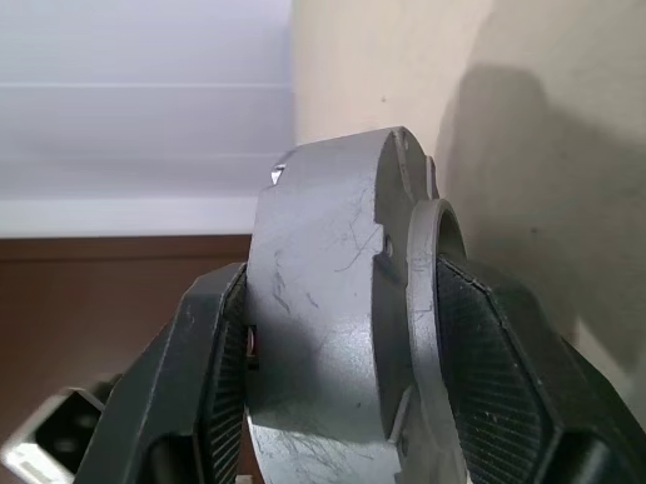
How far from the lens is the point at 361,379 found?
8.0 centimetres

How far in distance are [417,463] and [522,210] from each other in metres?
0.072

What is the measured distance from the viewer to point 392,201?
0.315ft

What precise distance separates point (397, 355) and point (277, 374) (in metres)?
0.021

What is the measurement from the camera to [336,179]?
9.7cm

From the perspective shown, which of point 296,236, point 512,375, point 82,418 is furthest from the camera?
point 82,418

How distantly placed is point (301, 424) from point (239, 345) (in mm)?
18

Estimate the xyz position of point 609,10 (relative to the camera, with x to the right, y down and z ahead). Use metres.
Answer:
(0.056, -0.046, 0.099)

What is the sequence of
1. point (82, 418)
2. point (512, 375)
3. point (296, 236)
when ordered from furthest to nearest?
point (82, 418), point (296, 236), point (512, 375)

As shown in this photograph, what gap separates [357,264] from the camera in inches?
3.33

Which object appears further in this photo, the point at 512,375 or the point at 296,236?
the point at 296,236

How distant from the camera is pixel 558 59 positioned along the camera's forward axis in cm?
11.5

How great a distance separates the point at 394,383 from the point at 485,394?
0.047 ft

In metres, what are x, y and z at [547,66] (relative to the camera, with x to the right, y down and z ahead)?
(0.053, -0.042, 0.119)

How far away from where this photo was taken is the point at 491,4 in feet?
0.473

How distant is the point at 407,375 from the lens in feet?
0.284

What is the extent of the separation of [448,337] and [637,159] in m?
0.048

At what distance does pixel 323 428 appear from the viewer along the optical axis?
0.085 meters

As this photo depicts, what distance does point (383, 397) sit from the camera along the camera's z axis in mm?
80

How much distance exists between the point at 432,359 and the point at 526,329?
0.065ft

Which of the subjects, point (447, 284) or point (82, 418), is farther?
point (82, 418)

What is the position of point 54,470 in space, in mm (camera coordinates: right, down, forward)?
(-140, 120, 249)

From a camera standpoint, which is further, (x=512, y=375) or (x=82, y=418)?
(x=82, y=418)
